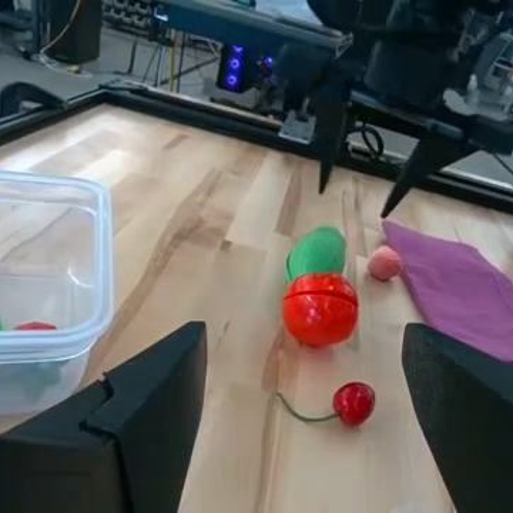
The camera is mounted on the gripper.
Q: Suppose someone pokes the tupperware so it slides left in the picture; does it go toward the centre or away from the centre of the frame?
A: away from the centre
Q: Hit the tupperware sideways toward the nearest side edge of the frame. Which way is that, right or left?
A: left
